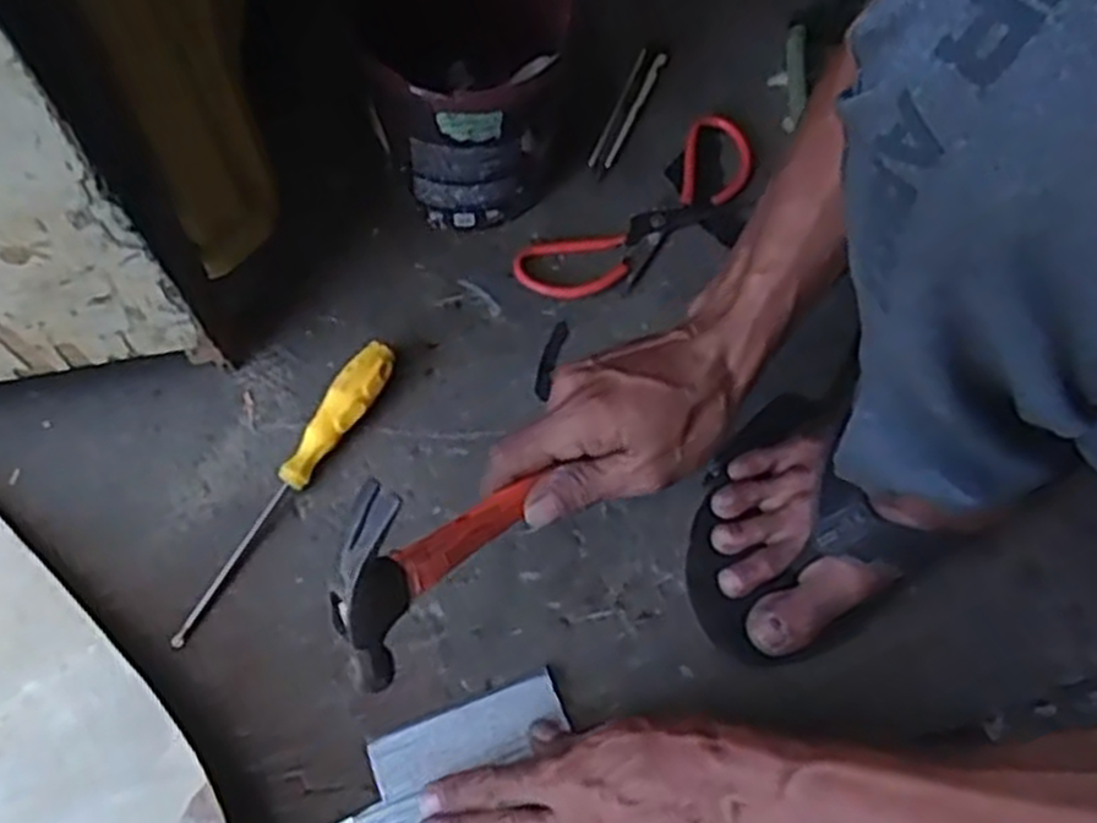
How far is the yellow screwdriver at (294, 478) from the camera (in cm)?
60.7
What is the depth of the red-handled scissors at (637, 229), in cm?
69.9
